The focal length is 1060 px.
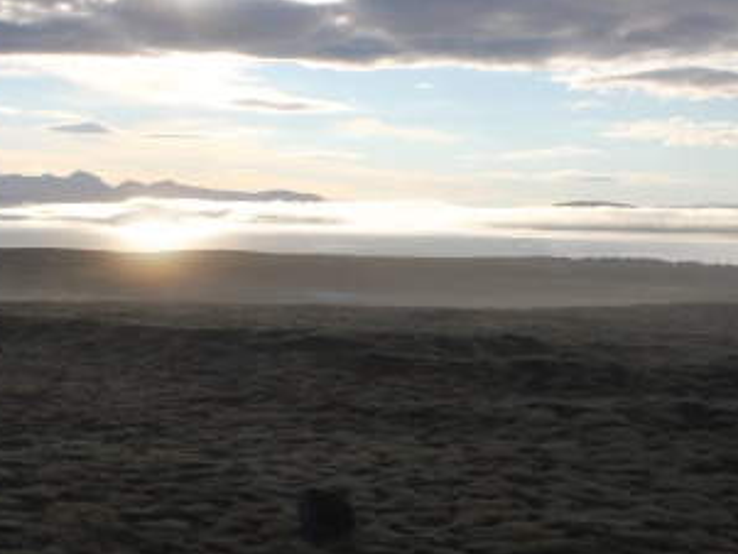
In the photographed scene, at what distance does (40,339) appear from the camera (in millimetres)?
36542

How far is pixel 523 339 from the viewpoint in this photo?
1414 inches

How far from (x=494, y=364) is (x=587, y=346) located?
18.5ft

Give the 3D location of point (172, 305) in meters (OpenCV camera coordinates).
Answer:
(-10.21, 1.48, 54.68)

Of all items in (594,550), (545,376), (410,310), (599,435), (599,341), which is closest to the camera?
(594,550)

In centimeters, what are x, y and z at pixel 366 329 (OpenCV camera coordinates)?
(-13, 194, 3939)

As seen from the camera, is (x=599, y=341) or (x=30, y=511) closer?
(x=30, y=511)

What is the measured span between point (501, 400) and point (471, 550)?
12.5m

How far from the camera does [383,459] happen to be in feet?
69.2

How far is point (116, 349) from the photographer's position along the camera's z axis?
3478 cm

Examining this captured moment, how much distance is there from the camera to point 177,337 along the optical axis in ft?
117

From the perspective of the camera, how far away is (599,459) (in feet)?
70.6

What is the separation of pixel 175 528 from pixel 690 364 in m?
20.0

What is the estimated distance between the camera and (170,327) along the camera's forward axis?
37.5 m

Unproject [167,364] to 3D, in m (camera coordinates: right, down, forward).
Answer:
(-6.23, 2.71, 32.61)

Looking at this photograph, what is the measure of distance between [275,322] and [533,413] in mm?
18104

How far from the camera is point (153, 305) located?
5387 centimetres

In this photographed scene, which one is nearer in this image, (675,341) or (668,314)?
(675,341)

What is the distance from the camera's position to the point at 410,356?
32.3 metres

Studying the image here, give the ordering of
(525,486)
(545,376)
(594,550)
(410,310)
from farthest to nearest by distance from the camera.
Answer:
(410,310) > (545,376) > (525,486) > (594,550)

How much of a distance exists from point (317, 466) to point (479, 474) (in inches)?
118

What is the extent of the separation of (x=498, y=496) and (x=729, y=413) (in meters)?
8.90

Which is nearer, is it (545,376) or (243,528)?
(243,528)
